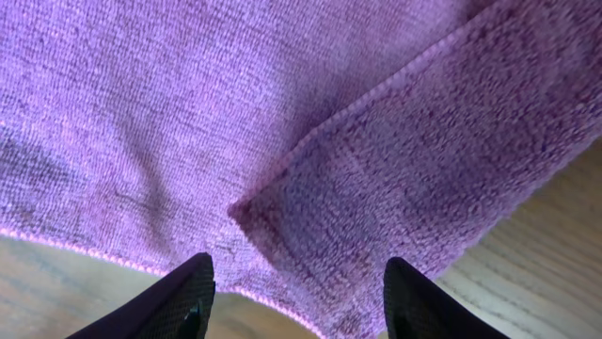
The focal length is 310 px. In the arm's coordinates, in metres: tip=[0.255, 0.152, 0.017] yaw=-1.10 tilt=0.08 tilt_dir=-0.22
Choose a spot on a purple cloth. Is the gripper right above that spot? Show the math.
Purple cloth: pixel (201, 114)
Going straight down, the gripper lands at: (296, 257)
Offset right in the picture ≈ -0.033 m
Offset up in the picture ≈ 0.046 m
Picture right, in the arm's axes = (cos(yaw), sin(yaw)) = (cos(-1.10), sin(-1.10)) = (0.454, -0.891)
Picture up, in the arm's axes = (-sin(yaw), cos(yaw)) = (0.891, 0.454)
Move = offset right · picture right + offset up · picture up = -0.033 · (0.454, -0.891) + 0.046 · (0.891, 0.454) = (0.026, 0.050) m
Target = tip + move = (0.255, 0.152) + (0.026, 0.050) = (0.281, 0.202) m
Length of the move = √(0.026² + 0.050²) = 0.056 m
Lined up (within 0.02 m)? 0.056 ≥ 0.02, so no
